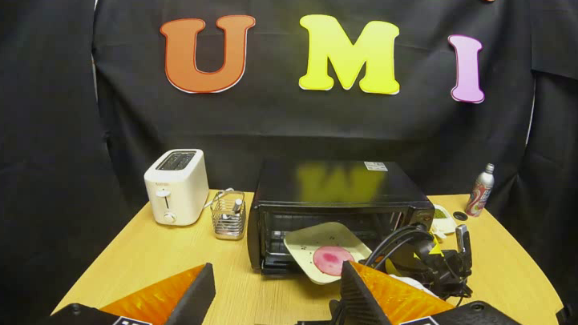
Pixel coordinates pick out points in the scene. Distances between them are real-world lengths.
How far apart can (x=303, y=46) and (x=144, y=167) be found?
0.713 m

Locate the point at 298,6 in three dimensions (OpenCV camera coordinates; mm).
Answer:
(33, -556, 666)

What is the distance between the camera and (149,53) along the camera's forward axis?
679 millimetres

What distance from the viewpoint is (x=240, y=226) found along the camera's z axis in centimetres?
56.6

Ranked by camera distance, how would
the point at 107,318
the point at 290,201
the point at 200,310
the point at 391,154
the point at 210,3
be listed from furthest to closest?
the point at 391,154
the point at 210,3
the point at 290,201
the point at 200,310
the point at 107,318

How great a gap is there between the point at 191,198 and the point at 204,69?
18.26 inches

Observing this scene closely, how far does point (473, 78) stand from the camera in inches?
28.36

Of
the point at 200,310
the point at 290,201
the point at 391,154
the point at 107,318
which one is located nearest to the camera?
the point at 107,318

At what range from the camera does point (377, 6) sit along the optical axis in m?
0.664

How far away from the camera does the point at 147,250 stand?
478mm

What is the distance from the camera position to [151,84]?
71.6 cm

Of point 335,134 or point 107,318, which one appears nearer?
point 107,318

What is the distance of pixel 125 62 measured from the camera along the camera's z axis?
2.207ft

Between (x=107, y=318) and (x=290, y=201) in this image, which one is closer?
(x=107, y=318)

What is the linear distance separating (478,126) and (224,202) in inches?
37.68

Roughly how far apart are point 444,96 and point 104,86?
118.4 cm

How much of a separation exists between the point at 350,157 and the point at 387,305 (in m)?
0.768

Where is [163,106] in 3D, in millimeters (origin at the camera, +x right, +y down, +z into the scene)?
(-408, -211, 749)

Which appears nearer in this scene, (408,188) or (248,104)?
(408,188)

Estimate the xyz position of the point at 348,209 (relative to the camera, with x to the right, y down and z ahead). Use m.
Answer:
(0.093, 0.083, 0.388)

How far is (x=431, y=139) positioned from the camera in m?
0.810

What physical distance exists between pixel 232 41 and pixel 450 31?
769 millimetres

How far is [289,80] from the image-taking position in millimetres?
754
